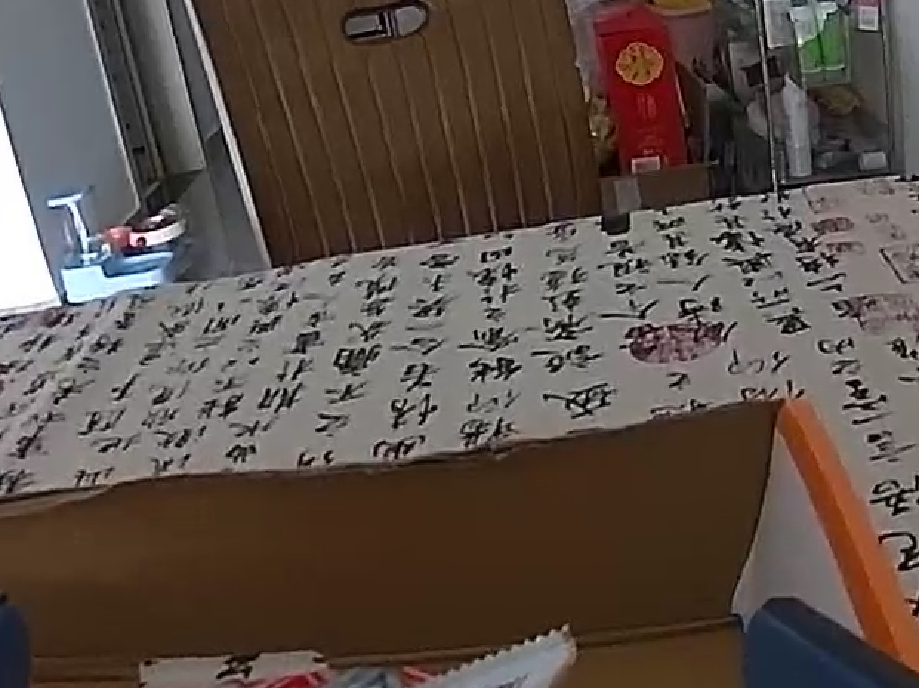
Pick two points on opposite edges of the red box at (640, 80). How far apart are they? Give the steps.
True span ≈ 29.4 cm
Opposite edges: (625, 1), (658, 168)
Span in pixels = √((658 − 625)² + (168 − 1)²) = 170 px
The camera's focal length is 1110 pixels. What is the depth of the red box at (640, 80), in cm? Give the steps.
Depth = focal length × true span ÷ span in pixels = 1110 × 29.4 ÷ 170 = 192.0 cm
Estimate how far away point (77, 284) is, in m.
2.830
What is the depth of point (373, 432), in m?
0.435
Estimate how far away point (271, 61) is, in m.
1.097
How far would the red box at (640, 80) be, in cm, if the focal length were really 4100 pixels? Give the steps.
Depth = focal length × true span ÷ span in pixels = 4100 × 29.4 ÷ 170 = 709.1 cm
